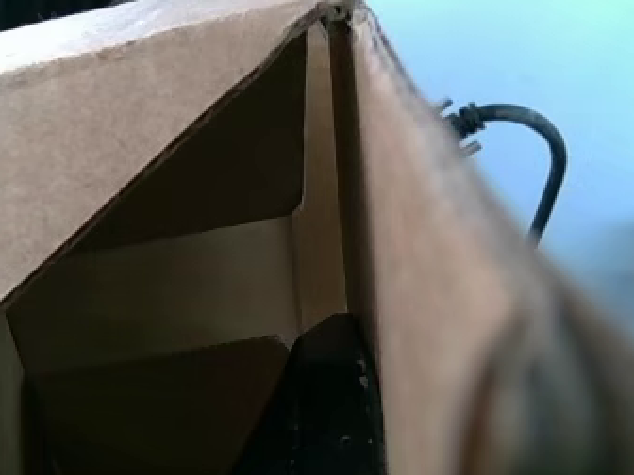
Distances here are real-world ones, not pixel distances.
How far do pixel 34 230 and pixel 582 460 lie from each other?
0.046 metres

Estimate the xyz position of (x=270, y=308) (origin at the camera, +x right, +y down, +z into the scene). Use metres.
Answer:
(-0.009, 0.013, 0.140)

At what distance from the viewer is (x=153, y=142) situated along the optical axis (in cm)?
5.7

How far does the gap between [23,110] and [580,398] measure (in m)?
0.050

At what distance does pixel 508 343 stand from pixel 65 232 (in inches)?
1.42

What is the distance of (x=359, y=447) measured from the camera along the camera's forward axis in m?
0.068

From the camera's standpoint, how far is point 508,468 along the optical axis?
59 mm

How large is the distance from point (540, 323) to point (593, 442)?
1.0 centimetres

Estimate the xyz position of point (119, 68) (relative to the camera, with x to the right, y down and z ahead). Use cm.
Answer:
(-1.6, -1.3, 5.9)

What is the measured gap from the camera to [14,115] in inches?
2.28

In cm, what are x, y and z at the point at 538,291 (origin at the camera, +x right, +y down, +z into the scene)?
(1.8, 0.5, 6.3)

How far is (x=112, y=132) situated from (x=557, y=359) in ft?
0.130

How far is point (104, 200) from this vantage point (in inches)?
2.20

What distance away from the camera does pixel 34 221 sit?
56 mm

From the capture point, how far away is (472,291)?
0.217 feet

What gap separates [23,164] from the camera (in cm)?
5.7

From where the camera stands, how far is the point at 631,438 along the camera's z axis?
6.1 cm
